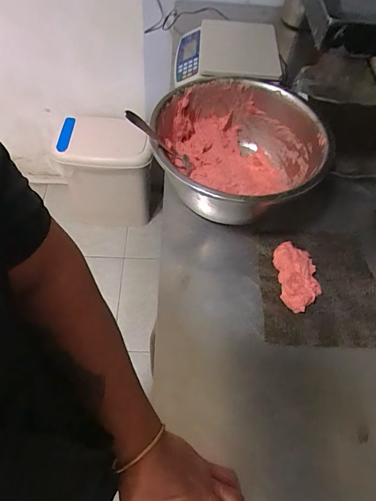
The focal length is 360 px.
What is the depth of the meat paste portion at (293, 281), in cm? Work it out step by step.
Opposite edges: (287, 241), (303, 312)
Real span ≈ 11.4 cm
Span in the image = √((303 − 287)² + (312 − 241)²) = 73 px
Distance = focal length × real span / span in the image = 360 × 11.4 / 73 = 56.2 cm
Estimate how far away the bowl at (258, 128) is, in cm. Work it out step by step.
Opposite edges: (152, 151), (334, 151)
Real span ≈ 31.9 cm
Span in the image = 334 − 152 = 182 px
Distance = focal length × real span / span in the image = 360 × 31.9 / 182 = 63.1 cm
